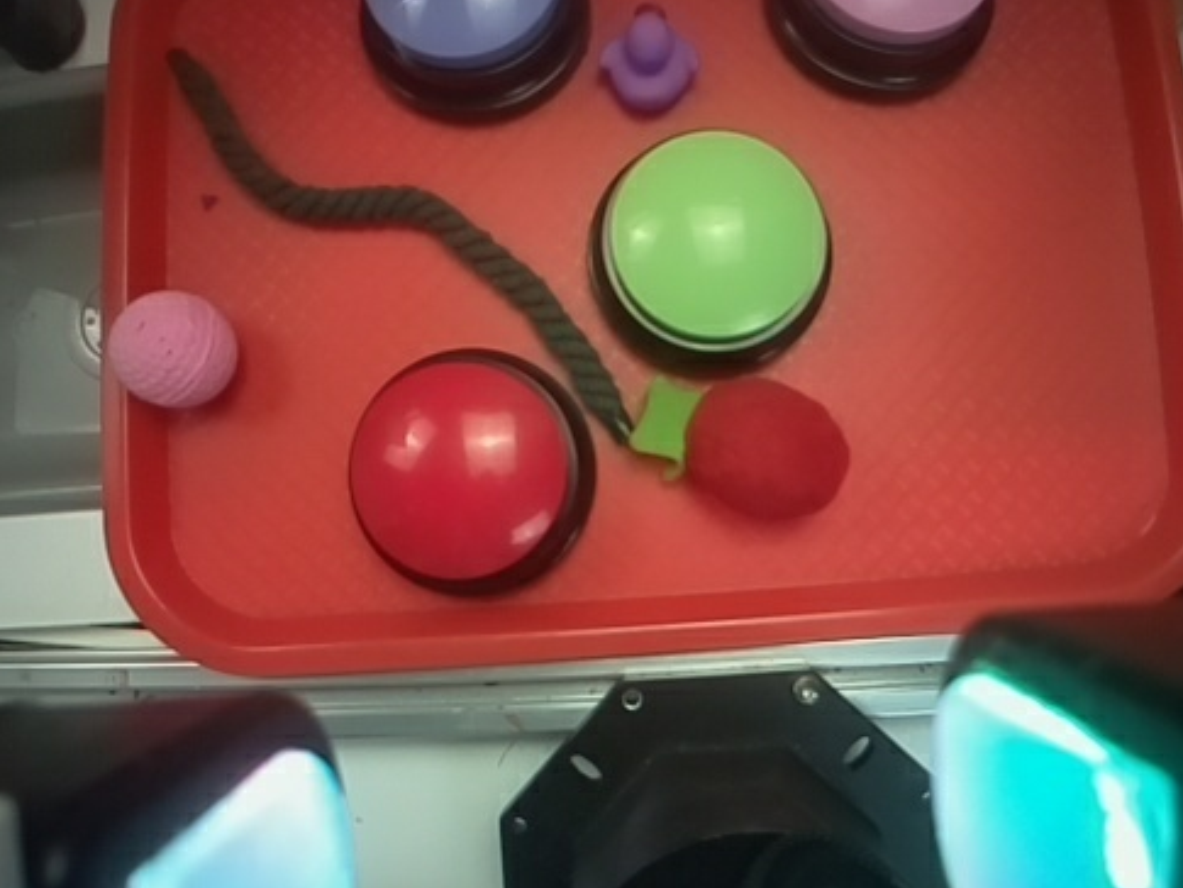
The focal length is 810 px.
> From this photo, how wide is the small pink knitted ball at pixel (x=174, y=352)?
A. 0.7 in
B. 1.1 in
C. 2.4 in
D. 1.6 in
D
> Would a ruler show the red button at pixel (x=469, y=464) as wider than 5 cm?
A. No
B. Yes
B
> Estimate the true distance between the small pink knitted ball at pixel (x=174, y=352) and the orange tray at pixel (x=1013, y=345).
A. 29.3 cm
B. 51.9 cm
A
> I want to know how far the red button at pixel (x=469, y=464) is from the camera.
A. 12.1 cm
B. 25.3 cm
B
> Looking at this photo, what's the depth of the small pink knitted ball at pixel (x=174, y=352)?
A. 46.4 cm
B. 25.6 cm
B
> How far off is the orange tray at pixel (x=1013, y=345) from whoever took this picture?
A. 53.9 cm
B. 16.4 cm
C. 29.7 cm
C
